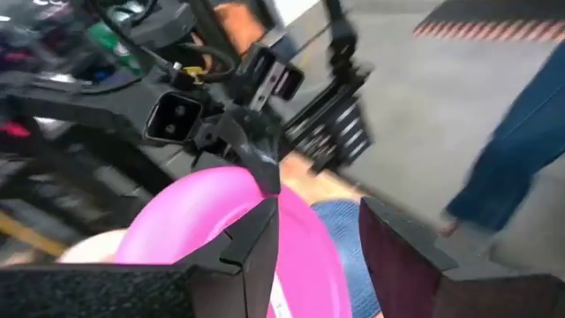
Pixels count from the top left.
point <391, 99> depth estimate: 1.68 m
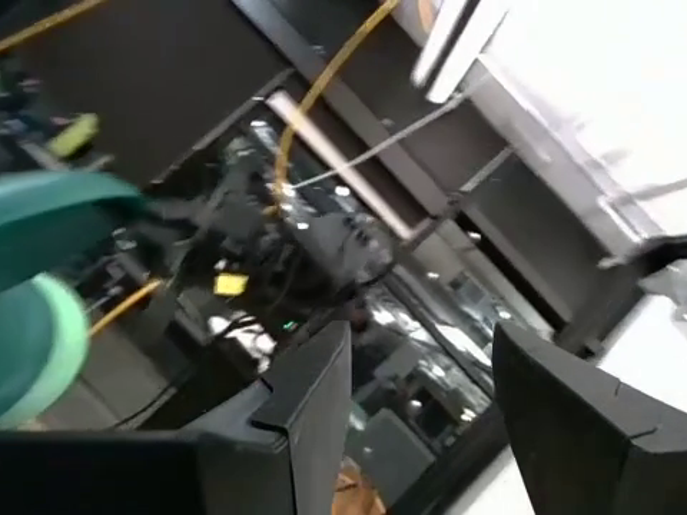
point <391, 188> depth estimate: 3.55 m
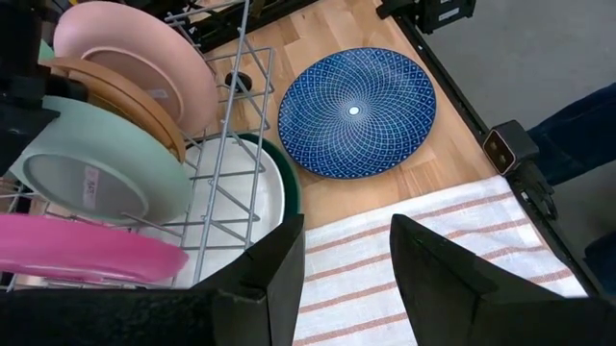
point <56, 119> depth estimate: 0.24 m
